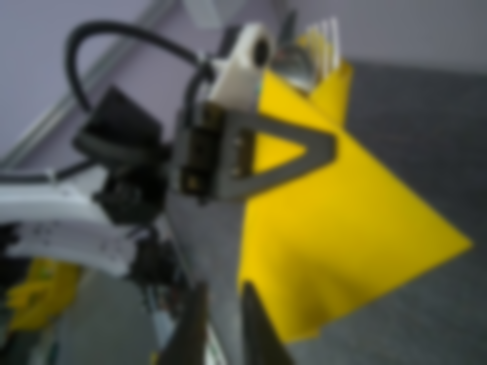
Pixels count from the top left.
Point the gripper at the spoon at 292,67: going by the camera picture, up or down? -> Up
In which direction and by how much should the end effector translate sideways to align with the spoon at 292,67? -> Right by 4.8 cm
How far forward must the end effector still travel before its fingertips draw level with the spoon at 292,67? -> Around 9.0 cm
